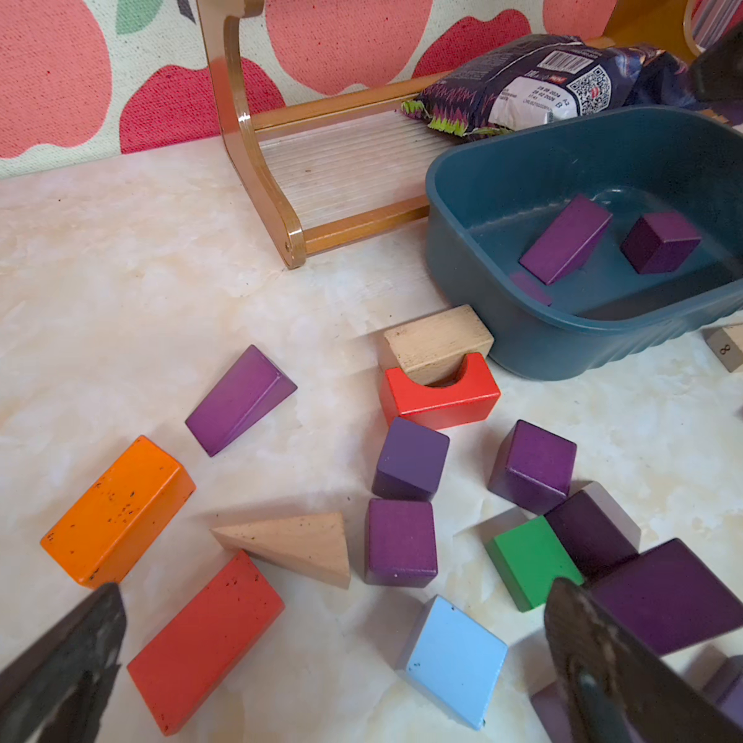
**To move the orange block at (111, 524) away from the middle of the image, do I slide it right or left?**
left

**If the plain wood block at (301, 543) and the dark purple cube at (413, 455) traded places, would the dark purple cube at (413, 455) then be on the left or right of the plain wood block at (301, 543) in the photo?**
left

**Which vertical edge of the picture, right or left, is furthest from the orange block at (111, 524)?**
right

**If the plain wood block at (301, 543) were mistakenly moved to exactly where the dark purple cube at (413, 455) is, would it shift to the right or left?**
right

